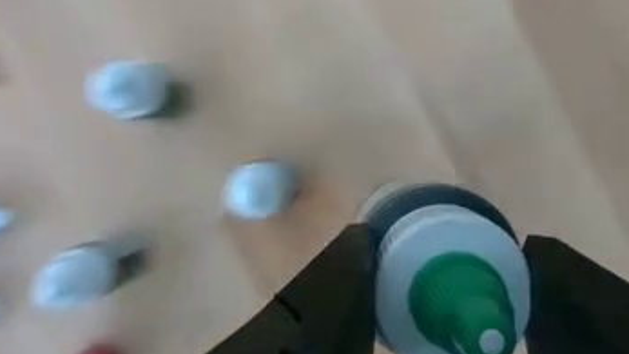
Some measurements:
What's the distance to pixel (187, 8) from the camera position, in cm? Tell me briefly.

The image puts pixel (187, 8) at a depth of 22.2 cm.

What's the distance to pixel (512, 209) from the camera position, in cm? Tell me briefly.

The image puts pixel (512, 209) at a depth of 21.3 cm.

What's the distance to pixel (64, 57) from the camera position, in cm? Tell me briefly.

The image puts pixel (64, 57) at a depth of 22.8 cm.

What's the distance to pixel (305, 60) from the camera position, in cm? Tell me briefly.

The image puts pixel (305, 60) at a depth of 21.8 cm.

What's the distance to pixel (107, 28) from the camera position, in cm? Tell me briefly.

The image puts pixel (107, 28) at a depth of 22.6 cm.

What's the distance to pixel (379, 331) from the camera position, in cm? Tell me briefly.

The image puts pixel (379, 331) at a depth of 9.7 cm.

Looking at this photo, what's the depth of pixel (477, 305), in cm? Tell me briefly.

The range from the camera to pixel (477, 305) is 8.1 cm.

